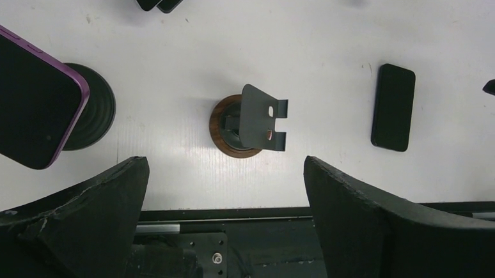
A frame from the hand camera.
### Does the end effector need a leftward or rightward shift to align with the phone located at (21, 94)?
left

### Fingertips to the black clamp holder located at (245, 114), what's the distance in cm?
14.7

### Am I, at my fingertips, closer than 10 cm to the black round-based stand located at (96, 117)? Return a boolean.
false

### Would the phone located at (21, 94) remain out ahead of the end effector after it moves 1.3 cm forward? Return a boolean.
true

